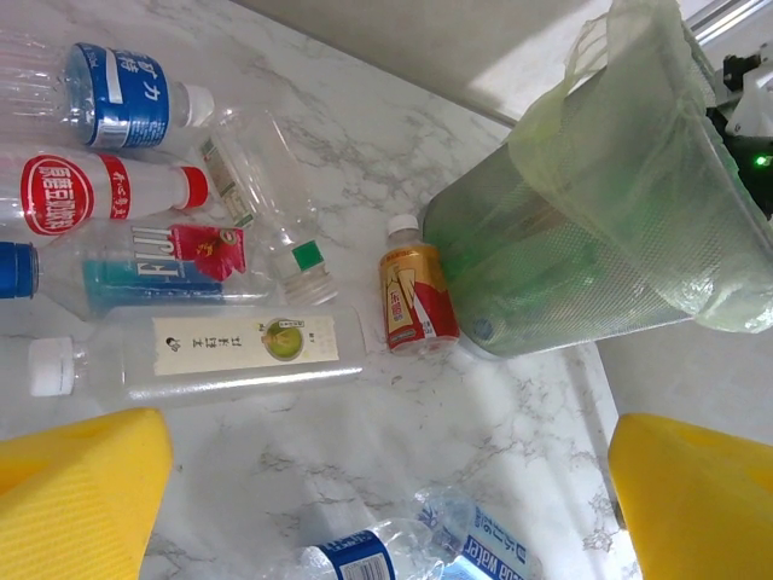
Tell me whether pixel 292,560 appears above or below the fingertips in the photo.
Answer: Below
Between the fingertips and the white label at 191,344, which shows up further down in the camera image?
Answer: The fingertips
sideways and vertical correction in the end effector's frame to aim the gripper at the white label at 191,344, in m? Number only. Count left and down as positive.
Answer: [+0.116, +0.091]
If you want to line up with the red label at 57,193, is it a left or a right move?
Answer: left
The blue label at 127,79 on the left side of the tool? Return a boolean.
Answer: True
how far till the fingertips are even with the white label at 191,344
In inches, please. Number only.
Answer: 6.0
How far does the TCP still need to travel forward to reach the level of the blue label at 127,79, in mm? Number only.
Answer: 255
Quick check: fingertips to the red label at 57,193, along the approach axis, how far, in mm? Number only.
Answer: 182
